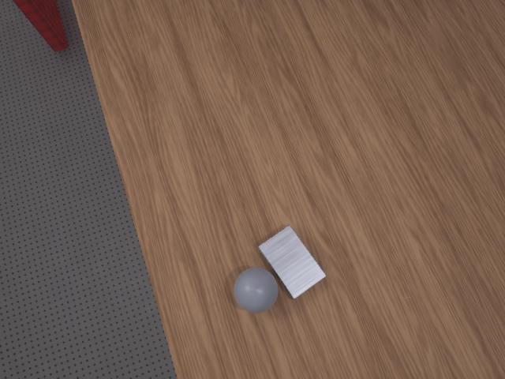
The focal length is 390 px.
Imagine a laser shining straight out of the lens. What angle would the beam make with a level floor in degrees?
74
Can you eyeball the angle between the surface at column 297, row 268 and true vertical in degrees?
90
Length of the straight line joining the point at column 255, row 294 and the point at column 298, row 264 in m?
0.06
